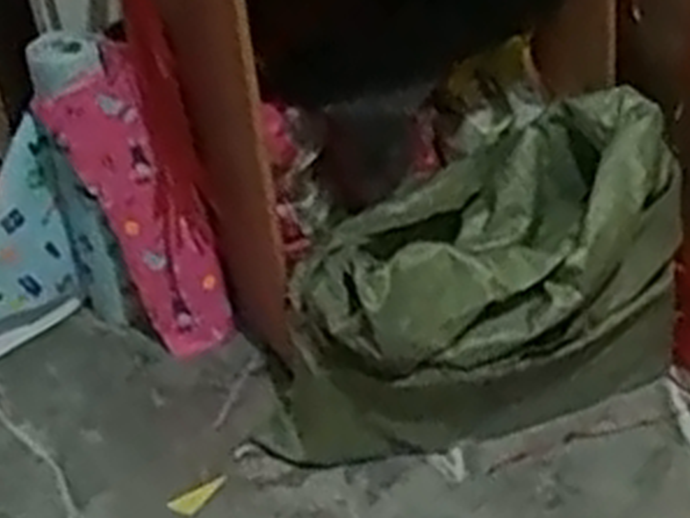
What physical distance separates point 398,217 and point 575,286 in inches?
12.01

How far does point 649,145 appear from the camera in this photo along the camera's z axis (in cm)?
185.8

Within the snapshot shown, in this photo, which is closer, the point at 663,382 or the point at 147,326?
the point at 663,382

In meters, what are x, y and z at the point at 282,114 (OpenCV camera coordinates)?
(-0.094, -0.218, 2.008)

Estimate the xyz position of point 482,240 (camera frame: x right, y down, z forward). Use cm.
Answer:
(20.6, -2.8, 196.0)

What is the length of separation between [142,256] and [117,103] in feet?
0.876

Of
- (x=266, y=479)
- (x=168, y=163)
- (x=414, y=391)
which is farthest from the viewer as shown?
(x=168, y=163)

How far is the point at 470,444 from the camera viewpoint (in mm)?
1935

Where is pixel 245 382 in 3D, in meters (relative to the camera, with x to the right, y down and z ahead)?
(-0.163, 0.203, 2.176)

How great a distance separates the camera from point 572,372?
6.273ft

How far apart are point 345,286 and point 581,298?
32.9 centimetres

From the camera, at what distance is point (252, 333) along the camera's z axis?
229.0 cm

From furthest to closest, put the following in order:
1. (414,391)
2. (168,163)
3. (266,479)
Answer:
(168,163) > (266,479) > (414,391)

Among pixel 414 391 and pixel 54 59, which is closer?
pixel 414 391

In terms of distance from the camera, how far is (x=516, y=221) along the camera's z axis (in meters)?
1.948

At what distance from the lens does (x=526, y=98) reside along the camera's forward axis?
7.604 feet

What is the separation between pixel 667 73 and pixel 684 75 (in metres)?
0.029

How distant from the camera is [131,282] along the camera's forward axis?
229.3cm

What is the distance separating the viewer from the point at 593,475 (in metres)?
1.880

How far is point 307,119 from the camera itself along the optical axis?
6.721ft

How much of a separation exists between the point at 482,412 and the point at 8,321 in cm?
89.6

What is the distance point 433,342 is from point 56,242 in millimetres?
811
